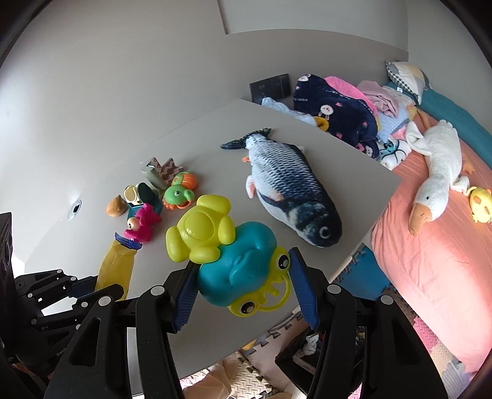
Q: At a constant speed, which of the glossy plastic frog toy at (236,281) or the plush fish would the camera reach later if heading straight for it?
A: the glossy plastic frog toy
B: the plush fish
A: B: the plush fish
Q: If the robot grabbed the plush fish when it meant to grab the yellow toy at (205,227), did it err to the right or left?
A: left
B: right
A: B: right
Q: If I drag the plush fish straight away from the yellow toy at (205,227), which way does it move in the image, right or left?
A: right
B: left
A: A: right
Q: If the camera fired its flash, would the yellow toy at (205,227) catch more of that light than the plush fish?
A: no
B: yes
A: B: yes
